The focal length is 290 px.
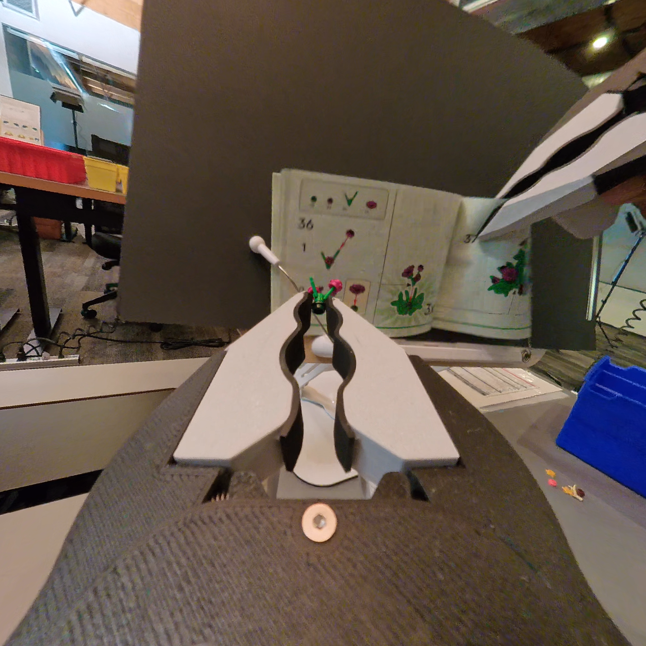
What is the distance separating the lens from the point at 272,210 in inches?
7.64

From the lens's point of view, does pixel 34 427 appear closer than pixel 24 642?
No

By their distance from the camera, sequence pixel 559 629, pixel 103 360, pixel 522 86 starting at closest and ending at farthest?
pixel 559 629
pixel 522 86
pixel 103 360

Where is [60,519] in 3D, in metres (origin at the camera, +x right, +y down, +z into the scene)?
(-0.174, 0.130, 0.191)

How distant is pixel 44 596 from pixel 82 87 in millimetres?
7425

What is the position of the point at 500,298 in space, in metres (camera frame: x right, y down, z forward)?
(0.138, -0.019, 0.226)

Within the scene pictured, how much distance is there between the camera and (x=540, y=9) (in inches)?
85.63

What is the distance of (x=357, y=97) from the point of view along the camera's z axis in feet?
0.707

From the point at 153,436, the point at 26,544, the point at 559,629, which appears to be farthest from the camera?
the point at 26,544

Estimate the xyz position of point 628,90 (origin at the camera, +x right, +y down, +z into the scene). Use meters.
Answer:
(0.178, -0.135, 0.169)

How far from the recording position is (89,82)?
4916 mm

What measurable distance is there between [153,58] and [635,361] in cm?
495.8

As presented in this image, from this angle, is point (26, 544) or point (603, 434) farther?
point (603, 434)

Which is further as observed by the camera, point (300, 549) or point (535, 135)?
point (535, 135)

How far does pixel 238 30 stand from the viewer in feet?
0.609

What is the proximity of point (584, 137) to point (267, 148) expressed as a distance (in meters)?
0.197

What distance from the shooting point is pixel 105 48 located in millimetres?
4883

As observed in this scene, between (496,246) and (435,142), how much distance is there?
0.103 meters

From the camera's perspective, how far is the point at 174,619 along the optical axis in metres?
0.040

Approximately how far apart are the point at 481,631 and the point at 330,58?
0.286m

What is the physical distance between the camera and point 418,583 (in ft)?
0.142

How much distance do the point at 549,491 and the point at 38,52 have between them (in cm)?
778.3

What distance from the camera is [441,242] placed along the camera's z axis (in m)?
0.216
